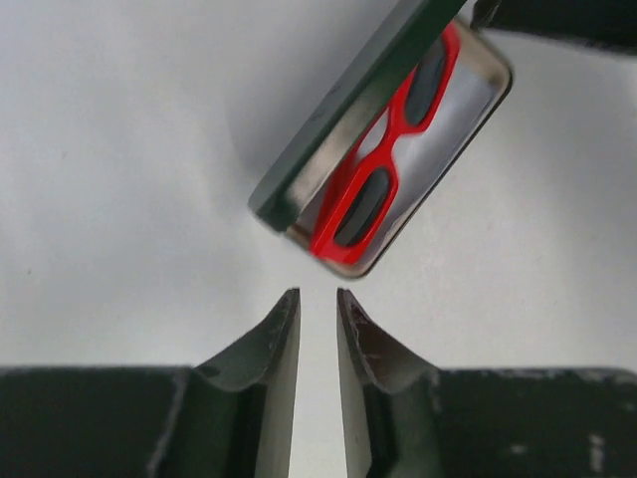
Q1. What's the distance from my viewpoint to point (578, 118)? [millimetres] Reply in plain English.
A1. I'd estimate 250 millimeters.

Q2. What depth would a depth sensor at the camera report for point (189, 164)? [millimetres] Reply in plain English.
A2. About 228 millimeters.

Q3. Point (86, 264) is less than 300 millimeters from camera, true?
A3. Yes.

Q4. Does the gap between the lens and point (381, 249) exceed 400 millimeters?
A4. No.

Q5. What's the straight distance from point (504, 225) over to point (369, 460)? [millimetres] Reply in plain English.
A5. Close to 227 millimeters.

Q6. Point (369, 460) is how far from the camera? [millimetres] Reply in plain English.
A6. Its depth is about 60 millimeters.

